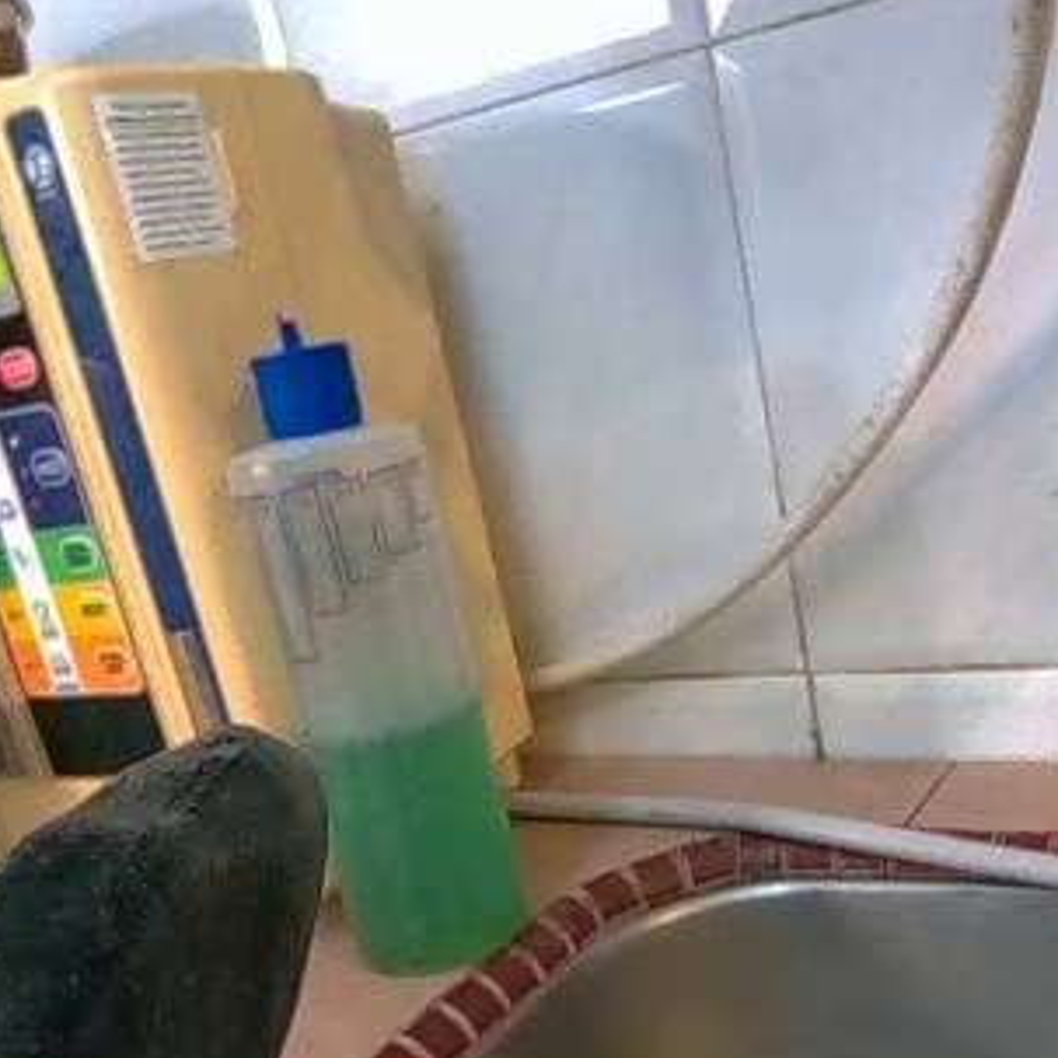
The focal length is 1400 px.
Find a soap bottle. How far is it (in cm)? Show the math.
Location: (343, 508)
Endpoints: (286, 323), (464, 962)
Size in pixels = sqrt((464 - 286)^2 + (962 - 323)^2) = 663 px
True size ≈ 20.4 cm
Distance = focal length * true size / size in pixels = 1400 * 20.4 / 663 = 43.1 cm
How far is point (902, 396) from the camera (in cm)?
46.1
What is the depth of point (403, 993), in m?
0.439
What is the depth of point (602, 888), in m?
0.490
